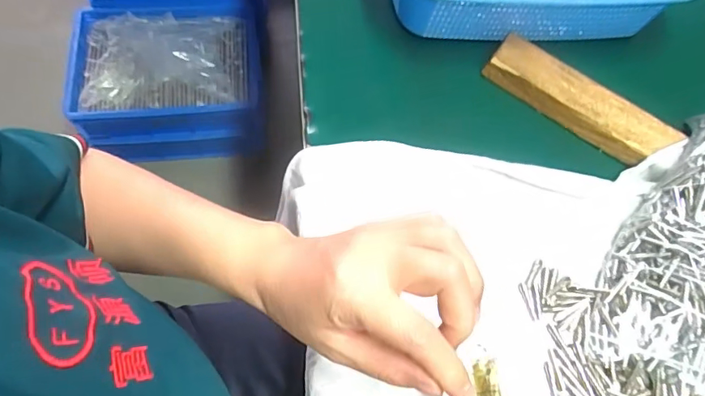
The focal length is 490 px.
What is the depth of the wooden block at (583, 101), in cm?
42.6
